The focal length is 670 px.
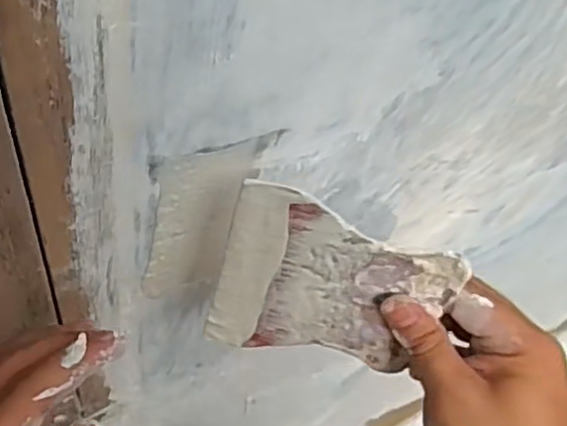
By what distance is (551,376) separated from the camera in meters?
0.331

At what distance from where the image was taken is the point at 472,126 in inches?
18.64

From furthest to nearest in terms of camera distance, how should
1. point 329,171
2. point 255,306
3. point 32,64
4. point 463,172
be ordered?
point 463,172 > point 329,171 > point 255,306 > point 32,64

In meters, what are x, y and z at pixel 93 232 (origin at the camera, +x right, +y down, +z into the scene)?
(-0.091, 0.009, 0.312)

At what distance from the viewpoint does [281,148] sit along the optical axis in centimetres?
35.2

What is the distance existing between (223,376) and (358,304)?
0.262m

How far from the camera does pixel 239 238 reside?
12.82 inches

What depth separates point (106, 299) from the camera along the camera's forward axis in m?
0.375

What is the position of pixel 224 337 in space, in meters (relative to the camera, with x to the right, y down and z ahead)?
(-0.035, 0.069, 0.380)

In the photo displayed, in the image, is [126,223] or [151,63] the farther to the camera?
[126,223]

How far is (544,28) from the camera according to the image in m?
0.421

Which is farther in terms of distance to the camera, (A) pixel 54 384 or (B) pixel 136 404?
(B) pixel 136 404

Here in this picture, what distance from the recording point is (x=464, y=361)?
0.340 metres

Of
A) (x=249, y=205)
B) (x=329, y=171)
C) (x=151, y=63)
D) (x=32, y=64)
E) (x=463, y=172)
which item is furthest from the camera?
(x=463, y=172)

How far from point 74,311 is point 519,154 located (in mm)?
361

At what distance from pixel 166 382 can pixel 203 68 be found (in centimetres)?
32.7

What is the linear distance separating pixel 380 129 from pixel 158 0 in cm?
19.6

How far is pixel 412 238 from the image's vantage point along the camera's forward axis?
57.9 cm

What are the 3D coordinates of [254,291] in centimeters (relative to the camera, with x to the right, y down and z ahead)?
(-1.7, 4.1, 35.5)

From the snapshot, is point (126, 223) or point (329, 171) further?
point (329, 171)

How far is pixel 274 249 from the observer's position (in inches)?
13.04

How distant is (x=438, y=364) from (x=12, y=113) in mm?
221

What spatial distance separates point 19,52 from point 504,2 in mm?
255
